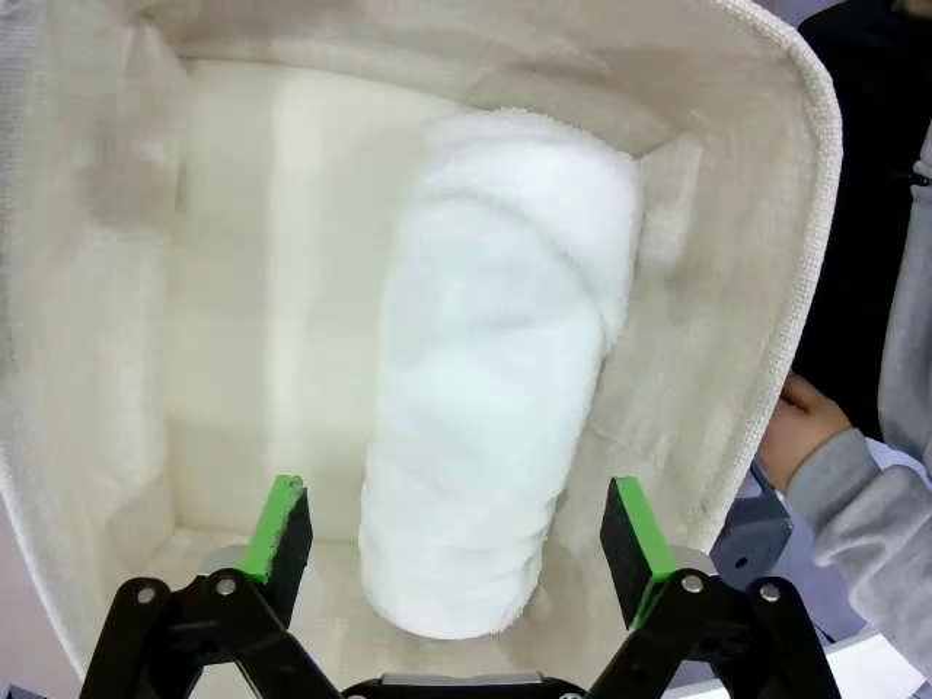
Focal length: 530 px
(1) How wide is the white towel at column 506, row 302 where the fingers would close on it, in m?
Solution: The white towel at column 506, row 302: about 0.073 meters.
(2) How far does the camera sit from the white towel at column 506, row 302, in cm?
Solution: The white towel at column 506, row 302 sits about 15.7 centimeters away.
